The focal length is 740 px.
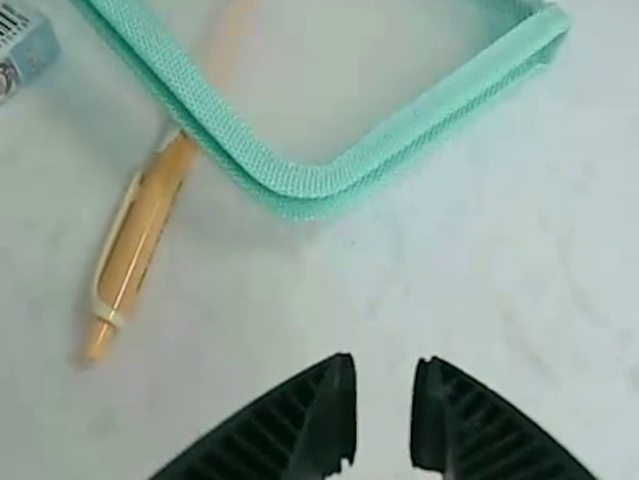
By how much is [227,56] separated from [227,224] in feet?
0.224

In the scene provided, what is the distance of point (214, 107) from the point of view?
0.227 metres

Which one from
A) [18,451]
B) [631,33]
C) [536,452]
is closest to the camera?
[536,452]

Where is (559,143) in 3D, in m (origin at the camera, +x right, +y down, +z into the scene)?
(0.087, -0.035, 0.263)

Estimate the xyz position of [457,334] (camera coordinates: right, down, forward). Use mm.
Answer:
(43, 30, 229)

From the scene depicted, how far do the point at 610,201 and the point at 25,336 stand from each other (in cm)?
19.4

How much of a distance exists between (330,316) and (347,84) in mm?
91

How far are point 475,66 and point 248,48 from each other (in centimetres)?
8.3

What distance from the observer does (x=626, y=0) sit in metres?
0.295

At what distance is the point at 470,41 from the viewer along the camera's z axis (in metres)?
0.284

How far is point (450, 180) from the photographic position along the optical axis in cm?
25.5

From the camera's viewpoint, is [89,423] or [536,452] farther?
[89,423]

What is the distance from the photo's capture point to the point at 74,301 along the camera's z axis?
9.10 inches

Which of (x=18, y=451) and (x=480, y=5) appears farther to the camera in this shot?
(x=480, y=5)

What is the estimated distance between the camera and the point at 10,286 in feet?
0.762

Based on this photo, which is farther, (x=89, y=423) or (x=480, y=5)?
(x=480, y=5)

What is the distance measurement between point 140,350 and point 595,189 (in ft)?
0.529

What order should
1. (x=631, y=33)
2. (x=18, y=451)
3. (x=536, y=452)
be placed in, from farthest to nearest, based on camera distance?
(x=631, y=33)
(x=18, y=451)
(x=536, y=452)

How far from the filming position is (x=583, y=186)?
0.255m

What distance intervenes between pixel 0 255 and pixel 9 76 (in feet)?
0.208

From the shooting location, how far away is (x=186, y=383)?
0.723 feet

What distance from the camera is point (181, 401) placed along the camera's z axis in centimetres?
21.8

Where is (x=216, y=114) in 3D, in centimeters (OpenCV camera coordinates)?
(-3.0, -3.7, 22.6)
